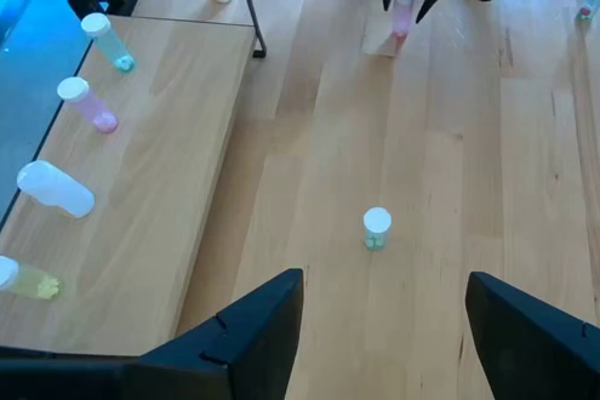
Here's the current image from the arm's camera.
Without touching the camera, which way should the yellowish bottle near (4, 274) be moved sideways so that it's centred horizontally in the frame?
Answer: right
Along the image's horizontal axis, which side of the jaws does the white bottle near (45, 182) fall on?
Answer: left
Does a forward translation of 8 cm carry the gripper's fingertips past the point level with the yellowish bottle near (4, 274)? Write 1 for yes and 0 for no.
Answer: 0
